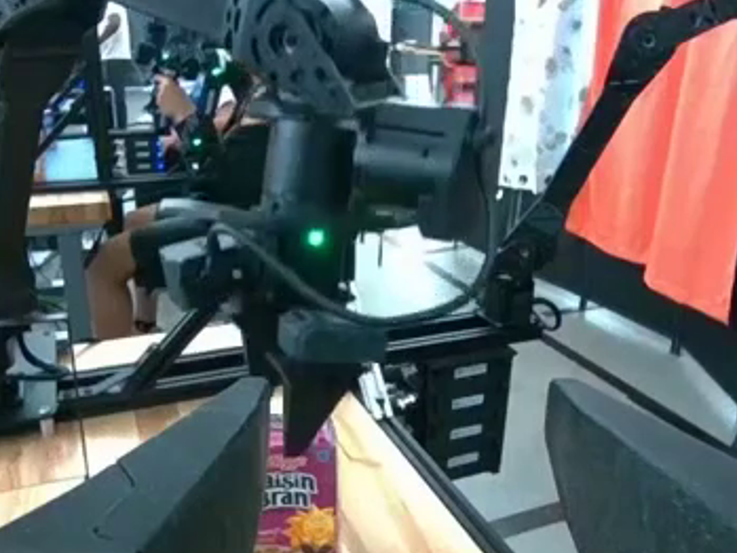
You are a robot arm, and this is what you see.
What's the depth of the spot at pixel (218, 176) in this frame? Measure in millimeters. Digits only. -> 2129
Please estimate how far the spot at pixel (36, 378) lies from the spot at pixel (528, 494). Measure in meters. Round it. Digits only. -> 1.75
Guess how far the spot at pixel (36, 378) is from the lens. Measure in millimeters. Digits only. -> 701
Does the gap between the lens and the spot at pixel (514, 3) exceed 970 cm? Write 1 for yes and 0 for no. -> 0
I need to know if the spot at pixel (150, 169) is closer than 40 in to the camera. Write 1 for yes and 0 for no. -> 0
